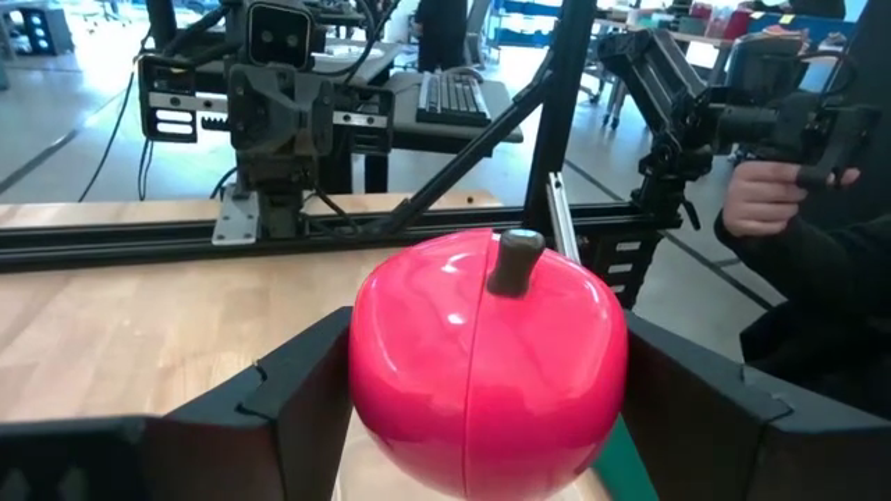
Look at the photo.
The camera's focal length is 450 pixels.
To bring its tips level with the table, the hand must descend 26 cm.
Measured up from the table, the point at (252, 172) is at 11 cm.
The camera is 33 cm above the table.
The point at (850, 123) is 23 cm above the table.
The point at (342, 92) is 23 cm above the table.
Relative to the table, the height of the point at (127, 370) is 0 cm.
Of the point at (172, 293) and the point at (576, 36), the point at (576, 36) is higher.
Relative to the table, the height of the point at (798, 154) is 19 cm.
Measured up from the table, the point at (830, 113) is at 24 cm.
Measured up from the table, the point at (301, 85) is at 25 cm.
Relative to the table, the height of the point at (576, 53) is 26 cm.
